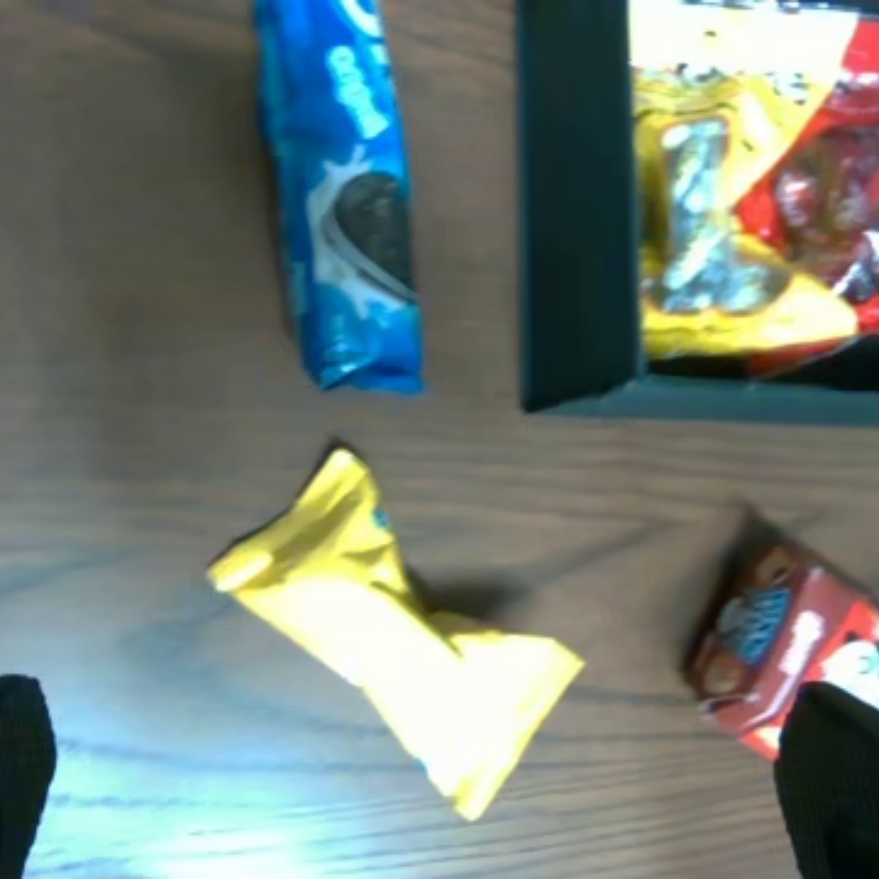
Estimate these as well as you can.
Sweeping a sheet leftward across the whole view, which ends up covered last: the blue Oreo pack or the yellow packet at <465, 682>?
The blue Oreo pack.
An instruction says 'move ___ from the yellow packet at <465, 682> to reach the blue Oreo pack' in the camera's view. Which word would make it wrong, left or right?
Right.
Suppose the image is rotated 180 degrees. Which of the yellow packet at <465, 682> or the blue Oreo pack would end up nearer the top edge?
The yellow packet.
